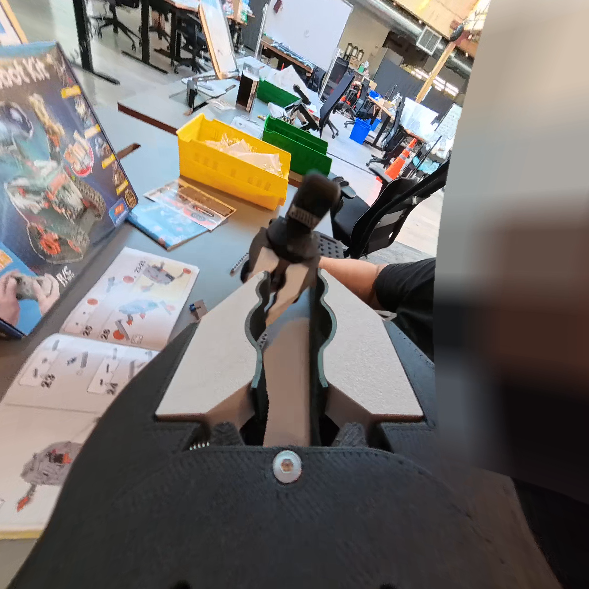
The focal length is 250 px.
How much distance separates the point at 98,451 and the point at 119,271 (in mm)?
426

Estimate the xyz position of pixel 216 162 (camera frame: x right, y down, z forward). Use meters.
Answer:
(-0.196, -0.332, 0.620)

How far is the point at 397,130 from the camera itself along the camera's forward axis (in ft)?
13.289

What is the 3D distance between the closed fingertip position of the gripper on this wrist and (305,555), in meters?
0.126

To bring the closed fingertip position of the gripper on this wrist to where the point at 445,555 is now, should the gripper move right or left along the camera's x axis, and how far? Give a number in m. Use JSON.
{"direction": "right", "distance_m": 0.025}

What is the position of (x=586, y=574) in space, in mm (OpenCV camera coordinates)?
(203, 194, 171)

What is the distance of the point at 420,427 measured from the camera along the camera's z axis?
0.061 m

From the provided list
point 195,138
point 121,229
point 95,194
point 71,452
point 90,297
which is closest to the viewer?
point 71,452

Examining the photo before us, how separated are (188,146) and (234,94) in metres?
1.150

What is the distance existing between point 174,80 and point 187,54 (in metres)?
1.446

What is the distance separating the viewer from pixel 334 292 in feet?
0.364

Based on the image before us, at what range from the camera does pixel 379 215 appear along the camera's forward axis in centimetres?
121.1

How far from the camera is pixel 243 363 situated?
7.8 centimetres

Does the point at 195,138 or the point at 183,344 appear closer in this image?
the point at 183,344

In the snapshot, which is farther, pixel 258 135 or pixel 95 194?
pixel 258 135

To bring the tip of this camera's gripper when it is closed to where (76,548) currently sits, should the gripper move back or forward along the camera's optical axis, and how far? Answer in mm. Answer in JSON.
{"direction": "back", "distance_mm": 112}

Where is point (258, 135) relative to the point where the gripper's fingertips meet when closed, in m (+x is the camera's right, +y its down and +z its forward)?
(-0.153, -0.663, 0.899)

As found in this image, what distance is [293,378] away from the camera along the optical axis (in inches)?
15.61

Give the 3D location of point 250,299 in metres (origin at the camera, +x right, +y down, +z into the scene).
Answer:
(-0.019, 0.002, 0.107)

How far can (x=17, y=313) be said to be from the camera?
270 millimetres

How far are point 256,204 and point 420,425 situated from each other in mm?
721

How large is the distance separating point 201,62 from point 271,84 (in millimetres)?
4088

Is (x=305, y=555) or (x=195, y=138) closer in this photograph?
(x=305, y=555)

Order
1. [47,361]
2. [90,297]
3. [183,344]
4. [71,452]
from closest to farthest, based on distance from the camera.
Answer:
1. [183,344]
2. [71,452]
3. [47,361]
4. [90,297]

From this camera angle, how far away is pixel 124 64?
3083mm

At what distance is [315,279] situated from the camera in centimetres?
55.9

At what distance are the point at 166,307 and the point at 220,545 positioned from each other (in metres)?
0.392
